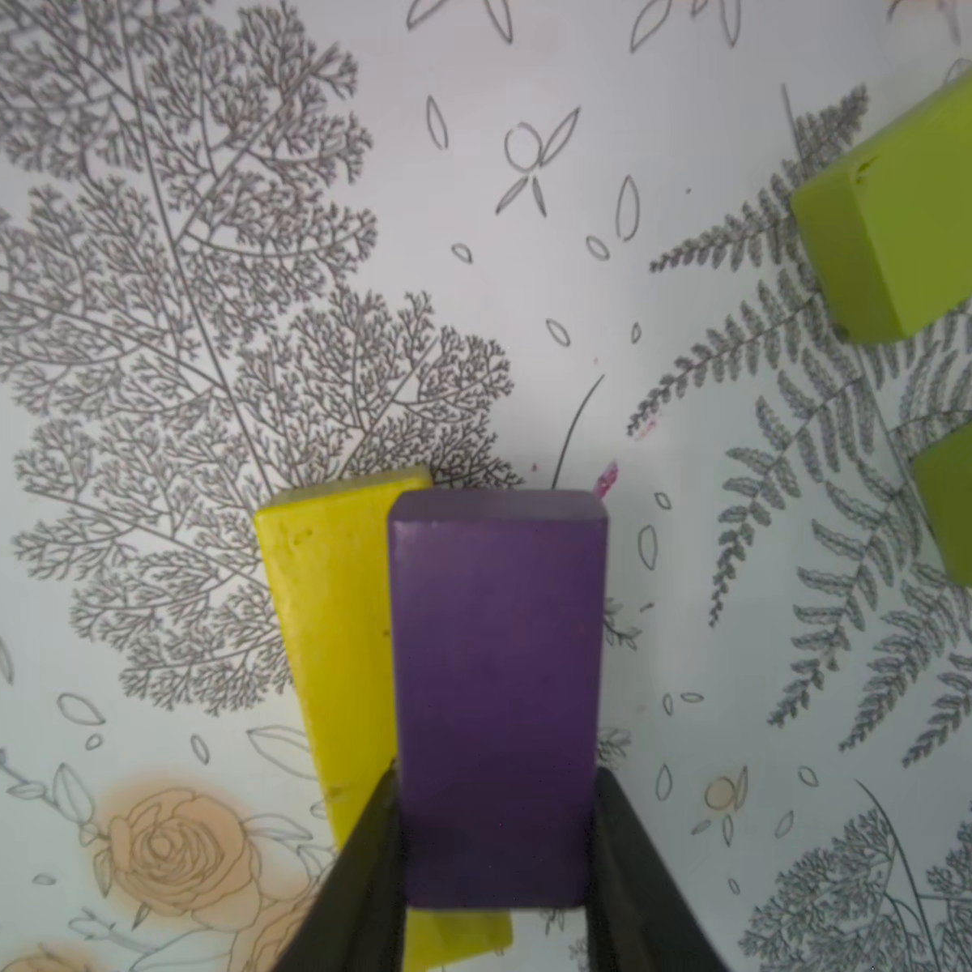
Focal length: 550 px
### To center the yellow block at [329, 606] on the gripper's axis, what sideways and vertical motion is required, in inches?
It's 1.0 inches left and 1.3 inches up in the gripper's frame.

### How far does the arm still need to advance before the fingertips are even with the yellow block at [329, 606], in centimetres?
Something like 0.9 centimetres.

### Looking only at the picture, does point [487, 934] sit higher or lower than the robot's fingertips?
Point [487, 934] is lower in the picture.

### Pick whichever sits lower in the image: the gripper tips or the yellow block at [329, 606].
The gripper tips are lower in the image.

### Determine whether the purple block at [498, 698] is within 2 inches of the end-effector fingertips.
Yes

